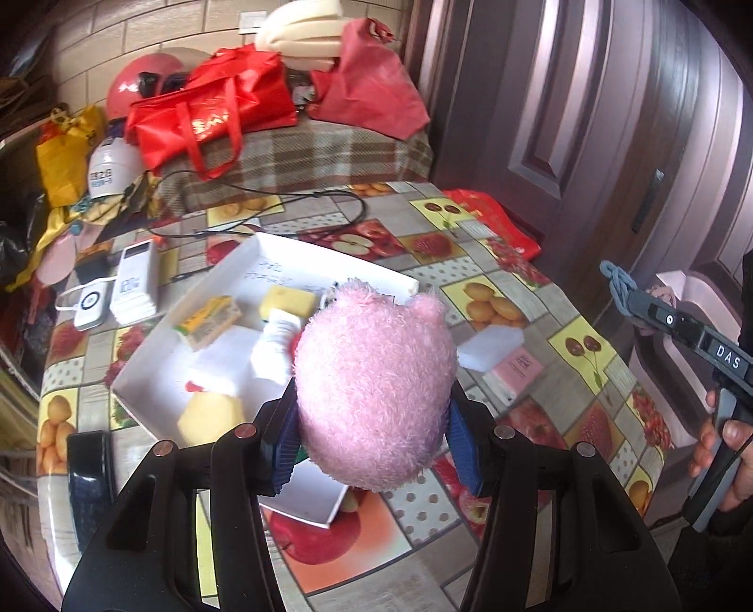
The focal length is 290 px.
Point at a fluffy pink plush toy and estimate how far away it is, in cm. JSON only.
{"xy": [374, 384], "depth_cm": 8.3}
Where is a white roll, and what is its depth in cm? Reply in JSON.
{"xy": [276, 346], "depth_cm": 25.9}
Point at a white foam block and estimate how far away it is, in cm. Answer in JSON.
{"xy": [492, 346], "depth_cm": 31.8}
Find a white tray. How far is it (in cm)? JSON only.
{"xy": [141, 372], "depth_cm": 23.7}
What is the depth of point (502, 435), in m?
0.072
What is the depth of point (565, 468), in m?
0.059
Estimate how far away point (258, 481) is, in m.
0.061
